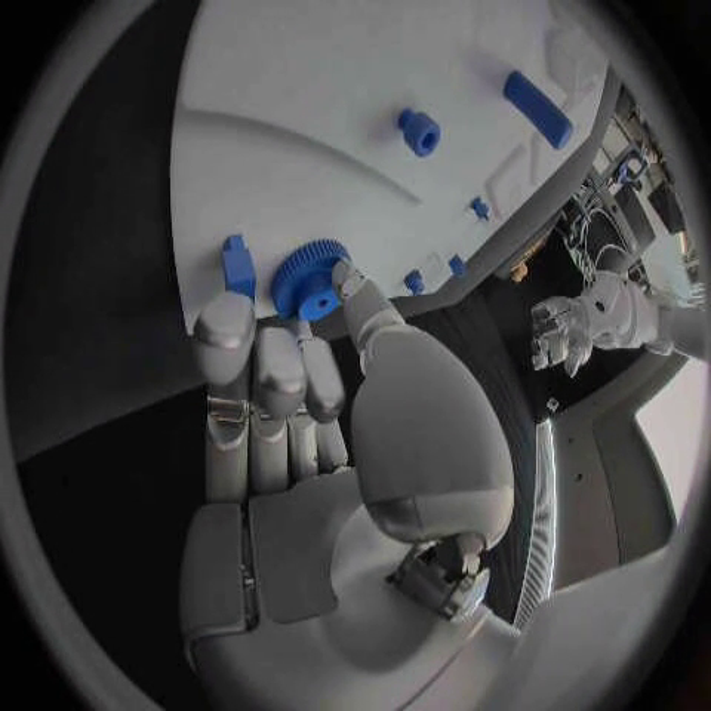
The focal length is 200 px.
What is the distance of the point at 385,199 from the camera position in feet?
0.362

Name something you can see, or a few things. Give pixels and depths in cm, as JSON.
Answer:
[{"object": "toothed blue gear", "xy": [308, 276], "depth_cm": 11.8}]

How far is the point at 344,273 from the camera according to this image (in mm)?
109

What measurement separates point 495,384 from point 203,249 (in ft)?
6.376

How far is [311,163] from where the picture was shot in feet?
0.234

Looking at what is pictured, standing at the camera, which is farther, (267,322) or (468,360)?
(468,360)

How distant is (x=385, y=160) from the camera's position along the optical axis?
2.95 inches

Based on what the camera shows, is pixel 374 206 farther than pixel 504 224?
No

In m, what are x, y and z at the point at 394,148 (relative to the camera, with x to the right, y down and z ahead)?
(0.021, -0.075, 0.071)

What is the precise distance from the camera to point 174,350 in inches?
4.76

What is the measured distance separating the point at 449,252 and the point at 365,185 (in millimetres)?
192

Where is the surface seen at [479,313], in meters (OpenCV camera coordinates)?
(1.406, -0.369, 1.881)

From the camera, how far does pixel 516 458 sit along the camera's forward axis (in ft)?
4.095

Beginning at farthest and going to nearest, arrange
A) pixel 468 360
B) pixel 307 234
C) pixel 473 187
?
pixel 468 360 → pixel 473 187 → pixel 307 234

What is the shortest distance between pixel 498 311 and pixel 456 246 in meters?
2.790

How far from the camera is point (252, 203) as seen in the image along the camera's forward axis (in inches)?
2.86

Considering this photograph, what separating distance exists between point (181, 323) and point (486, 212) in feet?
0.890

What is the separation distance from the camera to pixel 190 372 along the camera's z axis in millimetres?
156
